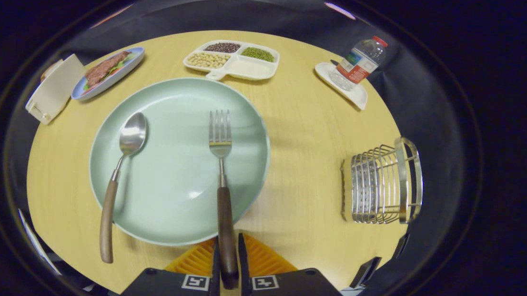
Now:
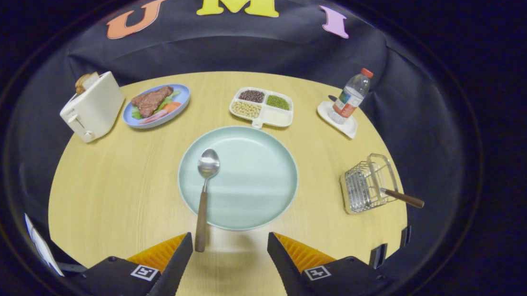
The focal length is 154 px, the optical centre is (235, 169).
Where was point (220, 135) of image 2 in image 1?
[157, 93]
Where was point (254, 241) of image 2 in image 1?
hidden
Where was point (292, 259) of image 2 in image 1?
on the gripper
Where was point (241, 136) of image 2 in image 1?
[188, 92]
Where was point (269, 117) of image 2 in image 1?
[240, 68]
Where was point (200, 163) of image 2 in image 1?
[120, 136]
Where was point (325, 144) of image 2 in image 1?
[323, 110]
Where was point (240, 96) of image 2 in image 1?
[206, 48]
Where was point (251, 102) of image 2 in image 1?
[217, 53]
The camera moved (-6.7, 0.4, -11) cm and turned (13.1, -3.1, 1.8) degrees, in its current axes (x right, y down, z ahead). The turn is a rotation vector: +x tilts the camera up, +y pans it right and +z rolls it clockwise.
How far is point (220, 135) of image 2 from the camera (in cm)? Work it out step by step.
Same point in image 1: (157, 93)
Lens distortion: too large to triangulate
Depth ≈ 29.6 cm
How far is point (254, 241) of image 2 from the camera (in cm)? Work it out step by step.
Same point in image 1: hidden, so can't triangulate
Depth ≈ 22.0 cm
